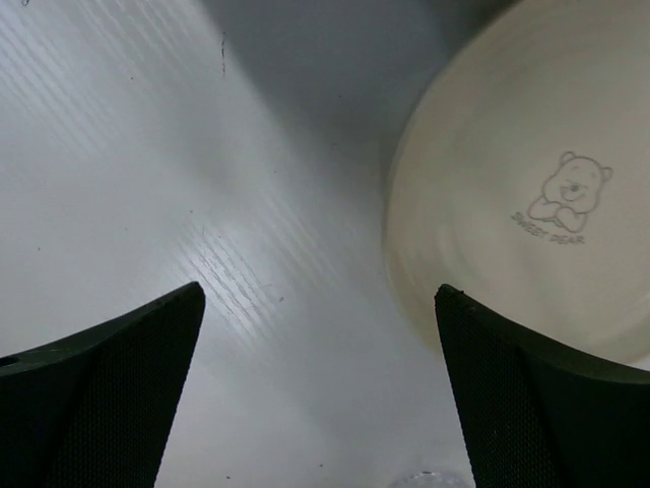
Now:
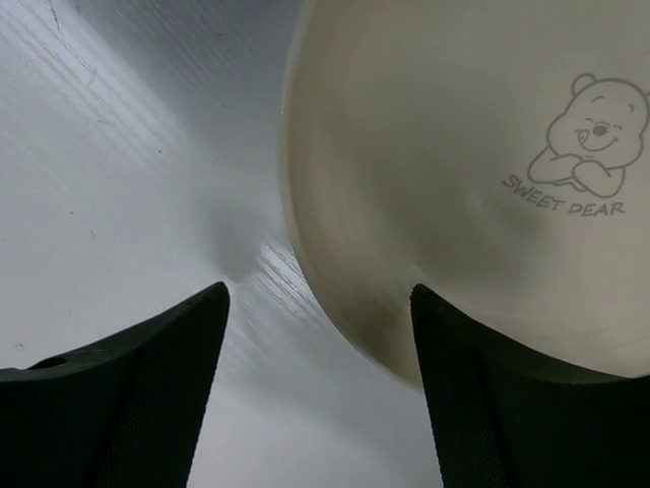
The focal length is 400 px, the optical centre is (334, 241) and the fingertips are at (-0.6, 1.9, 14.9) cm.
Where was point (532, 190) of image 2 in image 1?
[529, 223]
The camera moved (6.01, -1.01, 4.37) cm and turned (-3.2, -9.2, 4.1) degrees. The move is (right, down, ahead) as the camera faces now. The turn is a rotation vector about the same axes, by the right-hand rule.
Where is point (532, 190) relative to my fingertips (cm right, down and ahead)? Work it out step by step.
Match in image 1: (529, 223)
Lens distortion: small
Without the rotation = (529, 223) rotated by (3.2, 9.2, -4.1) degrees = (614, 180)
Disparity in x = 614 − 532 = 82 px
Pixels from centre = 614 − 334 = 280 px
Depth = (focal length × move right − pixels from centre × move ahead) / disparity = (400 × 6.01 − 280 × 4.37) / 82 = (2404 − 1223.6) / 82 = 1180.4 / 82 = 14.4 cm
Right of the camera = (x − centre x) × depth / focal length = (532 − 334) × 14.4 / 400 = 7.1 cm
Down from the camera = (y − centre y) × depth / focal length = (190 − 241) × 14.4 / 400 = -1.8 cm
Offset = (right, down, depth) − fingertips = (7.1, -1.8, 14.4) − (-0.6, 1.9, 14.9) = (7.7, -3.7, -0.5) cm
Between the fingers? no
